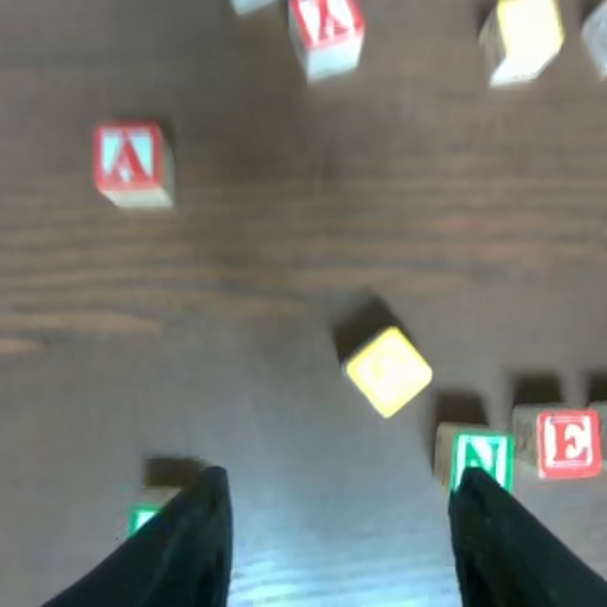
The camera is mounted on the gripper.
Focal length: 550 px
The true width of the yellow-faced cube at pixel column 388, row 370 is 0.03m.
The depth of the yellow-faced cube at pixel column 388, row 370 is 0.25m.
